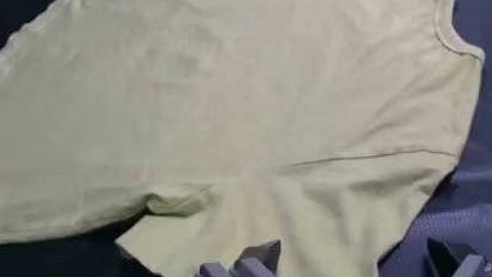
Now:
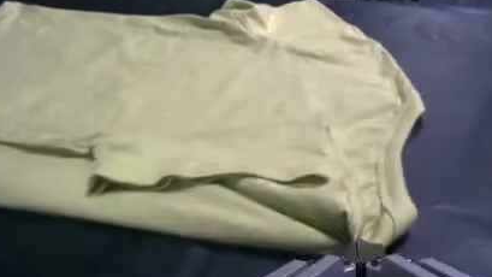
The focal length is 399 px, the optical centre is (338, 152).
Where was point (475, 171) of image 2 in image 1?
out of view
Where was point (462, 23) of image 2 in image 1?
out of view
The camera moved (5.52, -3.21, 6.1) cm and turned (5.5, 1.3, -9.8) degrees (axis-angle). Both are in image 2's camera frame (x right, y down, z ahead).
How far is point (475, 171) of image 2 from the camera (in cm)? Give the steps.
In image 1: out of view, so can't triangulate
Estimated depth ≈ 30.4 cm
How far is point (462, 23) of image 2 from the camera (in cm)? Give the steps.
In image 1: out of view, so can't triangulate
Estimated depth ≈ 52.1 cm
